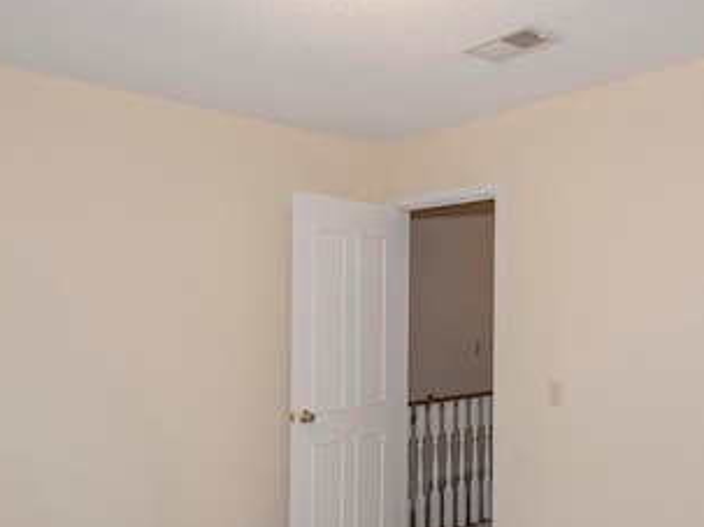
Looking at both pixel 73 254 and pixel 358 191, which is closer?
pixel 73 254

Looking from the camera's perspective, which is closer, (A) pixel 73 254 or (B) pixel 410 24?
(B) pixel 410 24

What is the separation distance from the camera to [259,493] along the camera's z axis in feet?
11.2

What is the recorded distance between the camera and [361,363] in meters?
3.59

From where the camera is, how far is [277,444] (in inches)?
138

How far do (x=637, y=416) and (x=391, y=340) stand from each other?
1.49 meters

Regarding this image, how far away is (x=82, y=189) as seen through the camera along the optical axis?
293 cm

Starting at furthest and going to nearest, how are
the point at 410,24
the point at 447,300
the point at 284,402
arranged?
the point at 447,300 > the point at 284,402 > the point at 410,24

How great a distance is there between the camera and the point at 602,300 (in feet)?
9.12

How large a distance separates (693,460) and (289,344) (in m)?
2.00

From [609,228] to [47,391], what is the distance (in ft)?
8.00

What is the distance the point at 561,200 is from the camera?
9.79 feet

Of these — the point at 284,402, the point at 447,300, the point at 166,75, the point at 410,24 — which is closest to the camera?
the point at 410,24

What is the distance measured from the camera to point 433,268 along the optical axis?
5.54 metres

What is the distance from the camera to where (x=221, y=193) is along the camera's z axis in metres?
3.35

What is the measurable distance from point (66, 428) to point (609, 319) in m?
2.33

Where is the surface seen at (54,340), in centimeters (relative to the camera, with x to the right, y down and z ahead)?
(-123, 33, 283)

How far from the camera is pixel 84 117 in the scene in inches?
116

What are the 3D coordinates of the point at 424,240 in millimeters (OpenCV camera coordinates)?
(606, -177, 5501)

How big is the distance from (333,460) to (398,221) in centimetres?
137

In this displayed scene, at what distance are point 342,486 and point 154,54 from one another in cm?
226

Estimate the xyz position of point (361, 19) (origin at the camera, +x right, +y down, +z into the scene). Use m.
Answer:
(0.04, -0.78, 2.21)

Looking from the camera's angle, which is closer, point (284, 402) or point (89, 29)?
point (89, 29)
